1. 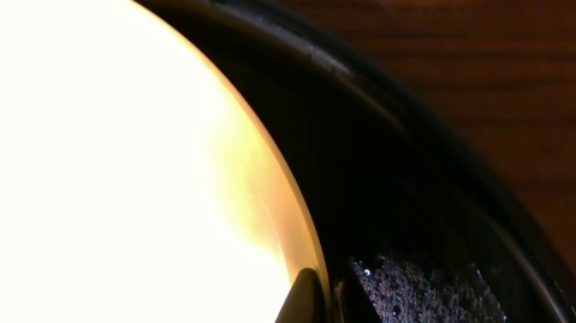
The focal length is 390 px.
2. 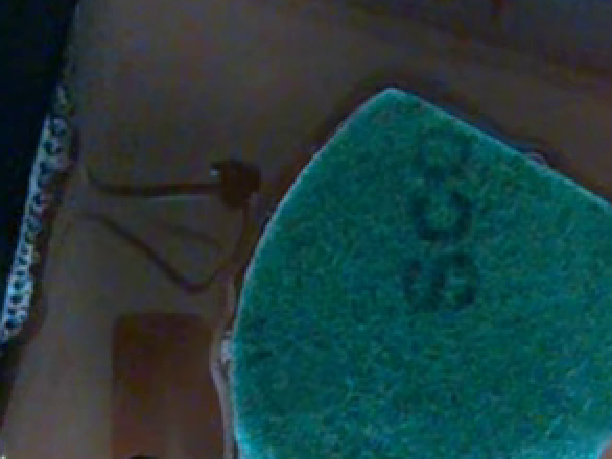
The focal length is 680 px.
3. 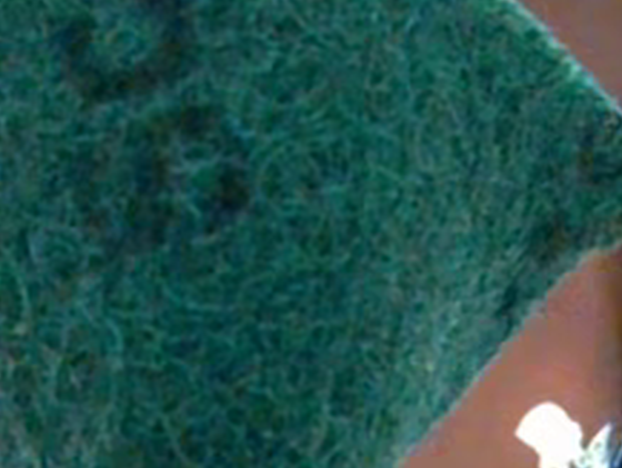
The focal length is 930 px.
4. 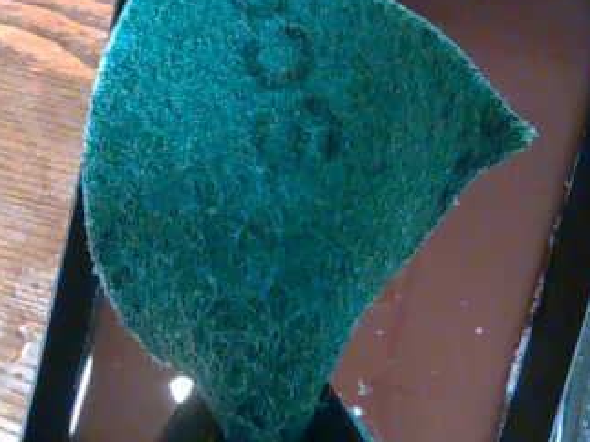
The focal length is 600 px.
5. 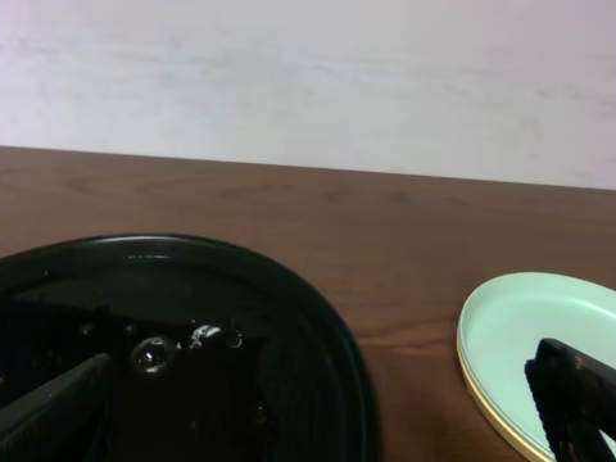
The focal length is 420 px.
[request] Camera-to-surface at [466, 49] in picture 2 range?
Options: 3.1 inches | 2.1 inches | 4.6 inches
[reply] 4.6 inches
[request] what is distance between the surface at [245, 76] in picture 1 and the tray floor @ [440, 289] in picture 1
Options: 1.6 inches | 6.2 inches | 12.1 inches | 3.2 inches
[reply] 3.2 inches
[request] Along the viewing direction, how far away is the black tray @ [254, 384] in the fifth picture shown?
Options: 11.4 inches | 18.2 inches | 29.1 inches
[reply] 11.4 inches
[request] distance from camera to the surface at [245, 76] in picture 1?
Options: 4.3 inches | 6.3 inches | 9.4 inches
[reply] 4.3 inches
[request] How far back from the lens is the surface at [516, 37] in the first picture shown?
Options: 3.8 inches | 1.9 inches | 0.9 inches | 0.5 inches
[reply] 3.8 inches
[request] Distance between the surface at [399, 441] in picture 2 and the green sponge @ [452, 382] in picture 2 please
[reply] 0.5 inches
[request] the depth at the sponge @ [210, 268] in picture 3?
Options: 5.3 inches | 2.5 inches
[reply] 2.5 inches
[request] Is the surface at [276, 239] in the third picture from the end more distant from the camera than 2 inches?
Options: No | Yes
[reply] Yes
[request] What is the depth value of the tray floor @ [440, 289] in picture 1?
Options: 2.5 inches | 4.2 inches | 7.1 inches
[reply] 4.2 inches
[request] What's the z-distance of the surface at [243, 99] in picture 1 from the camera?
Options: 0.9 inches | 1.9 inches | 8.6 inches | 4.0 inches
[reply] 4.0 inches
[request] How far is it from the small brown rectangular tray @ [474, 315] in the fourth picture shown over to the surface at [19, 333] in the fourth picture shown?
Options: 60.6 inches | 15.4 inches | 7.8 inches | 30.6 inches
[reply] 7.8 inches
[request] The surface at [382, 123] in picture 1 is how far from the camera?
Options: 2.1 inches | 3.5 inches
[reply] 3.5 inches
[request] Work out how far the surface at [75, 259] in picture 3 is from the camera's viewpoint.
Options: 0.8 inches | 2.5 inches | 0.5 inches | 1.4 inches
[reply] 2.5 inches
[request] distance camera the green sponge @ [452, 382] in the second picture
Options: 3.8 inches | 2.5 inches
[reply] 3.8 inches
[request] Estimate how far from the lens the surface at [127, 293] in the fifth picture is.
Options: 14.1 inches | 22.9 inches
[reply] 14.1 inches
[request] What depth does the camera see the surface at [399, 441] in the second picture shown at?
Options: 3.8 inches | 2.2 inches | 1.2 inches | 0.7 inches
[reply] 3.8 inches
